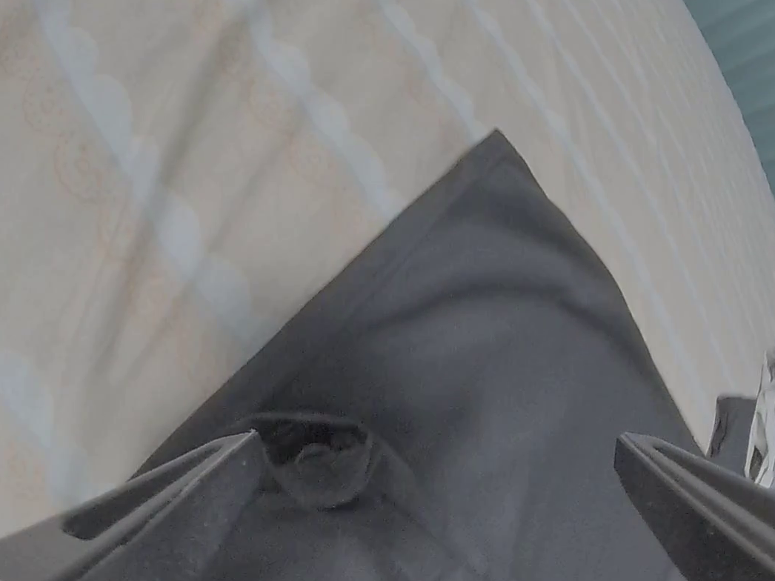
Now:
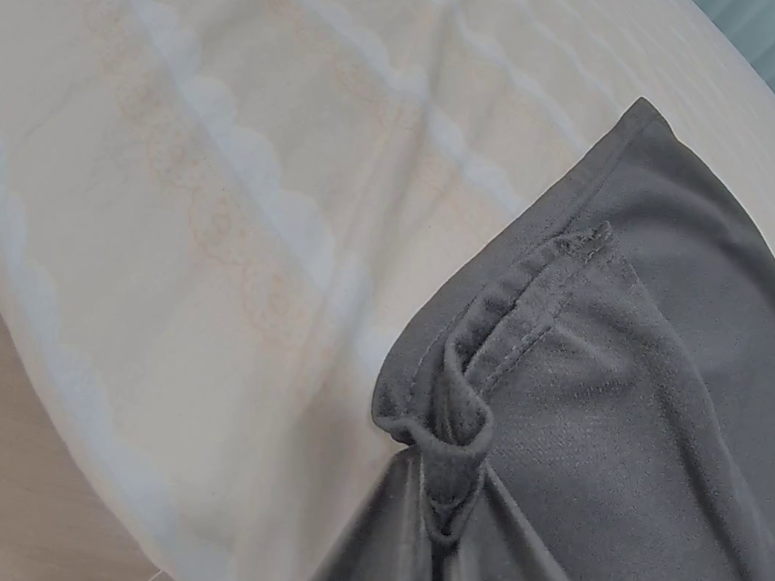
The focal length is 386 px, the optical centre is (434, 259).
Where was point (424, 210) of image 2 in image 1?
[142, 347]
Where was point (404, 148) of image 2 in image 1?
[126, 266]
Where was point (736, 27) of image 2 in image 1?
out of view
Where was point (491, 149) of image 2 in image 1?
[242, 242]
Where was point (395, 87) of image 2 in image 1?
[129, 169]
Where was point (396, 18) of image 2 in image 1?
[162, 41]
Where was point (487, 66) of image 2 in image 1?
[277, 98]
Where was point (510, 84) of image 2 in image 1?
[304, 124]
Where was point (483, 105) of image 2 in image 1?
[249, 170]
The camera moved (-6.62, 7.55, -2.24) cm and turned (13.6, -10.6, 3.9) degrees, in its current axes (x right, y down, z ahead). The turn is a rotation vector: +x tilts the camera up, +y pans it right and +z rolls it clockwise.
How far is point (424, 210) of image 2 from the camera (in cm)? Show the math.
Same point in image 1: (142, 347)
Lens distortion: too large to triangulate
Depth by eye: about 13.0 cm
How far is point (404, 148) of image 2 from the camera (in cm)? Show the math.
Same point in image 1: (126, 266)
Lens distortion: too large to triangulate
Depth by eye: about 13.9 cm
